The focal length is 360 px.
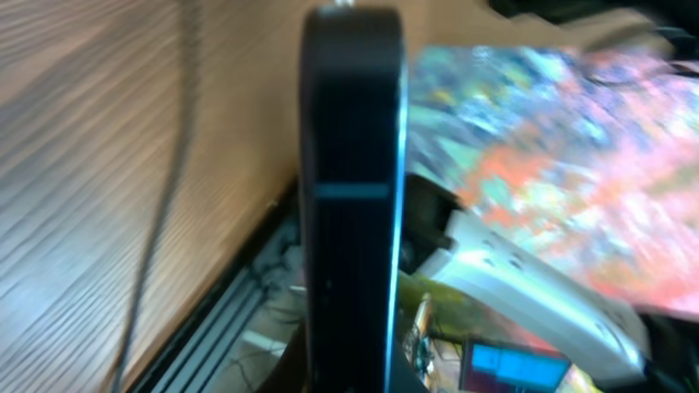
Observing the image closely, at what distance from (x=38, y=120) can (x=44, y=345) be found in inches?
4.92

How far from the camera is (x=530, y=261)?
32.1 cm

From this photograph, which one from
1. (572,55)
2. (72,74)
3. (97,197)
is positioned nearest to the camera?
(72,74)

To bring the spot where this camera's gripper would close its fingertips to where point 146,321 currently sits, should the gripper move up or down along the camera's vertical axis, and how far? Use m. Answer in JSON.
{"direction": "down", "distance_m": 0.056}

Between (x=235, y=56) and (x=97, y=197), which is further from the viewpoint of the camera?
(x=235, y=56)

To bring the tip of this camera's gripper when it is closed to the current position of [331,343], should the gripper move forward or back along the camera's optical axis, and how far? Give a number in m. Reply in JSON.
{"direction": "back", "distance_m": 0.036}

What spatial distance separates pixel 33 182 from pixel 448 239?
0.276 metres

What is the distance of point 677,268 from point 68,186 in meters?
1.258

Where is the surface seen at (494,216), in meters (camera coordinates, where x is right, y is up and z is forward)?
(0.430, -0.059, 1.061)

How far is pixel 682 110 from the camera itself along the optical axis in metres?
0.674

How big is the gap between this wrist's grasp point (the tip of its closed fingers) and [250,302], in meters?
0.260

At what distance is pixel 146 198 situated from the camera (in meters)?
0.239

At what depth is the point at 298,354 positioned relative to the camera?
71 millimetres

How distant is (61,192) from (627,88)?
2.894 feet

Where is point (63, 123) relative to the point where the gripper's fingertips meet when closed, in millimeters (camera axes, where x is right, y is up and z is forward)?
(-153, 73, 93)

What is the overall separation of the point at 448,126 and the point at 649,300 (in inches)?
31.11

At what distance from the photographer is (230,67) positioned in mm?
285

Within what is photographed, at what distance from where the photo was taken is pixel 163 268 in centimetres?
26.0

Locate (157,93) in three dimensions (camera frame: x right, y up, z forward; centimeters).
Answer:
(-12.7, 6.9, 23.3)

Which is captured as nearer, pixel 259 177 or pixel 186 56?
pixel 186 56

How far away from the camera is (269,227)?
349 mm

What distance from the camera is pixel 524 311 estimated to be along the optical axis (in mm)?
308

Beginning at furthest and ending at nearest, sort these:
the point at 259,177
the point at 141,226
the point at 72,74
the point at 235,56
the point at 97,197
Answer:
1. the point at 259,177
2. the point at 235,56
3. the point at 141,226
4. the point at 97,197
5. the point at 72,74

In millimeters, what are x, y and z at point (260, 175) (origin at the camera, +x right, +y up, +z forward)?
(-86, 21, 341)

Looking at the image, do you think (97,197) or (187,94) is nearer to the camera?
(97,197)

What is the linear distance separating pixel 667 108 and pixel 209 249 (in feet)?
2.807

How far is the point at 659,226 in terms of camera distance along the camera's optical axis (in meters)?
0.859
